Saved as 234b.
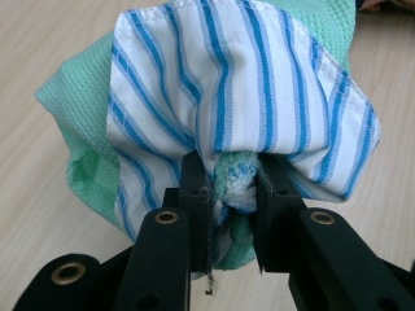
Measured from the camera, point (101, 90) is 11 cm away.
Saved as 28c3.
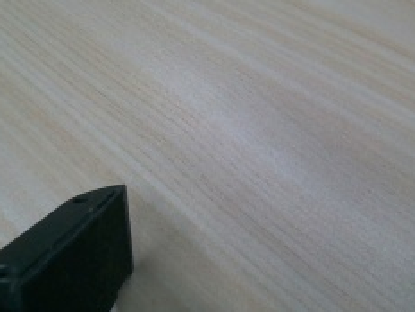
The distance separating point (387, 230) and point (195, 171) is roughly 6 cm.
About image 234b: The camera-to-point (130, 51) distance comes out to 10 cm.
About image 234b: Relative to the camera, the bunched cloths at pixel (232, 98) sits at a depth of 8 cm.
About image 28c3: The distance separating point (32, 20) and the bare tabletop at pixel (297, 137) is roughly 11 cm.
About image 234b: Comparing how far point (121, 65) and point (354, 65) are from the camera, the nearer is point (121, 65).
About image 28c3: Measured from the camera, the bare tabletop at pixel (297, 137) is 11 cm away.
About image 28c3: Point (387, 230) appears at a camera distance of 10 cm.
